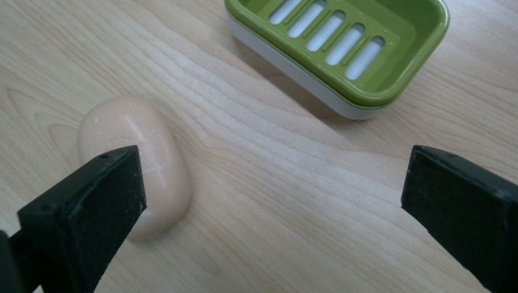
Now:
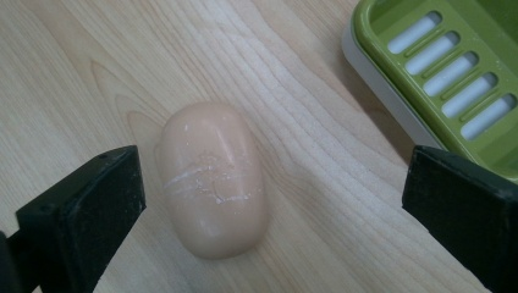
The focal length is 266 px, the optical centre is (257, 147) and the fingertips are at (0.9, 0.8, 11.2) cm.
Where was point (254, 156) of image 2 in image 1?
[164, 131]
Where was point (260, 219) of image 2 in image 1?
[182, 188]
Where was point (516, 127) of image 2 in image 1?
[388, 60]
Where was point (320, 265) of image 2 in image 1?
[253, 222]
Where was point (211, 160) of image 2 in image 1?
[123, 142]
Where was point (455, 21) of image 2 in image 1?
out of view
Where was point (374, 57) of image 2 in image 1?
[257, 31]
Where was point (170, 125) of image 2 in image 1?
[84, 123]
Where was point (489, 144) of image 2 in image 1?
[371, 78]
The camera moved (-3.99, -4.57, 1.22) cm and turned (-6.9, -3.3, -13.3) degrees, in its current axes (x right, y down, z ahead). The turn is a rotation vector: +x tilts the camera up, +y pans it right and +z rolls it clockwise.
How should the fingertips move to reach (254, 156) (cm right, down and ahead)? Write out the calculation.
Match in image 1: (164, 131)
Lens distortion: small
Without the rotation = (164, 131) rotated by (6.9, 3.3, 13.3) degrees = (189, 80)
Disparity in y = 80 − 156 = -76 px
Pixels from centre = 80 − 147 = -67 px
Depth = (focal length × move down − pixels from centre × move ahead) / disparity = (266 × (-4.57) − (-67) × 1.22) / (-76) = (-1215.62 − (-81.74)) / (-76) = -1133.88 / (-76) = 14.9 cm
Right of the camera = (x − centre x) × depth / focal length = (254 − 257) × 14.9 / 266 = -0.2 cm
Down from the camera = (y − centre y) × depth / focal length = (156 − 147) × 14.9 / 266 = 0.5 cm
From the fingertips = (right, down, depth) − fingertips = (-0.2, 0.5, 14.9) − (0.9, 0.8, 11.2) = (-1.1, -0.3, 3.7) cm
Between the fingers? no
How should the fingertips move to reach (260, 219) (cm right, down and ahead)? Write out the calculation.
Match in image 1: (182, 188)
Lens distortion: small
Without the rotation = (182, 188) rotated by (6.9, 3.3, 13.3) degrees = (195, 139)
Disparity in y = 139 − 219 = -80 px
Pixels from centre = 139 − 147 = -8 px
Depth = (focal length × move down − pixels from centre × move ahead) / disparity = (266 × (-4.57) − (-8) × 1.22) / (-80) = (-1215.62 − (-9.76)) / (-80) = -1205.86 / (-80) = 15.1 cm
Right of the camera = (x − centre x) × depth / focal length = (260 − 257) × 15.1 / 266 = 0.2 cm
Down from the camera = (y − centre y) × depth / focal length = (219 − 147) × 15.1 / 266 = 4.1 cm
From the fingertips = (right, down, depth) − fingertips = (0.2, 4.1, 15.1) − (0.9, 0.8, 11.2) = (-0.7, 3.3, 3.9) cm
Between the fingers? no
